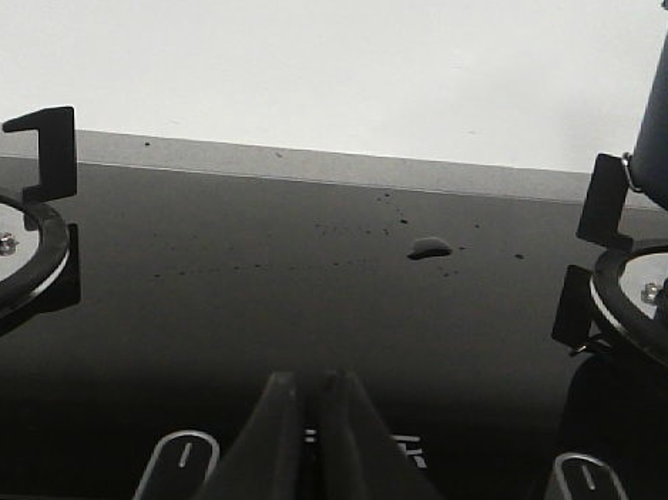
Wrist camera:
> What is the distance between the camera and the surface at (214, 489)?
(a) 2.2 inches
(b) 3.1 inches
b
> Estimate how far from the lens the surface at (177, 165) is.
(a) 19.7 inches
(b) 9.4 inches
a
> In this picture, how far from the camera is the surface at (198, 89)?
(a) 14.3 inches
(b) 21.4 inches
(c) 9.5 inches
b
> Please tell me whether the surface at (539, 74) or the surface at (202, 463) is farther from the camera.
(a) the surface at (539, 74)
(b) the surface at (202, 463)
a
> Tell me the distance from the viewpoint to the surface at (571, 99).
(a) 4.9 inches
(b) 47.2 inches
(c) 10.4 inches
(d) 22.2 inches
d
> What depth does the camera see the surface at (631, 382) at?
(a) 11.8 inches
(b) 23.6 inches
a
